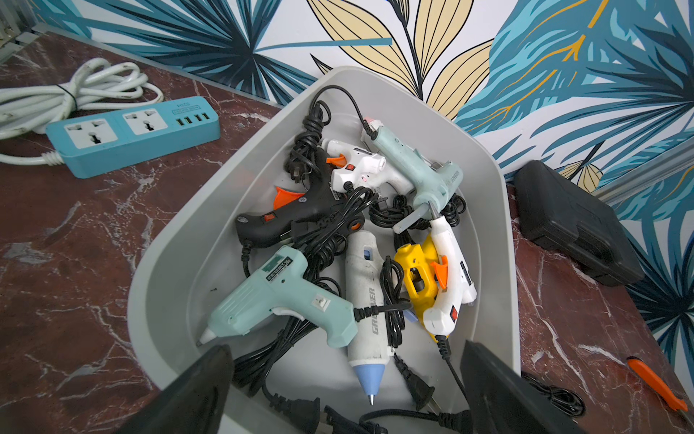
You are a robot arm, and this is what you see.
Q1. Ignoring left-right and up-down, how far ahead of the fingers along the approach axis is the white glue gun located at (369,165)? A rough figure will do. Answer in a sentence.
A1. For the fingertips to be even with the white glue gun located at (369,165), the arm must advance 11 in.

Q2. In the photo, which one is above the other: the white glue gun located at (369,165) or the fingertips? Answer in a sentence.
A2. In the photo, the white glue gun located at (369,165) is above the fingertips.

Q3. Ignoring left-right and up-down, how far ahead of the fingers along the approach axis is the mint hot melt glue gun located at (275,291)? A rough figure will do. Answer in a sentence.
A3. For the fingertips to be even with the mint hot melt glue gun located at (275,291), the arm must advance 4 in.

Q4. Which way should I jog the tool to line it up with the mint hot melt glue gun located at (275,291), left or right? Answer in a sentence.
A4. The side of the gripper that the mint hot melt glue gun located at (275,291) is on is the left.

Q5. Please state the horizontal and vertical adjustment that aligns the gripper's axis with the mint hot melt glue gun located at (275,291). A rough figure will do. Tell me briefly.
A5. Shift 3 in to the left and 3 in down.

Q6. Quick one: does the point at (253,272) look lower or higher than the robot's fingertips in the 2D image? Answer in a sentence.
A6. The point at (253,272) is higher in the 2D image.

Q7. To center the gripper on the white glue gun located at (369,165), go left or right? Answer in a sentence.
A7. The side of the gripper that the white glue gun located at (369,165) is on is the right.

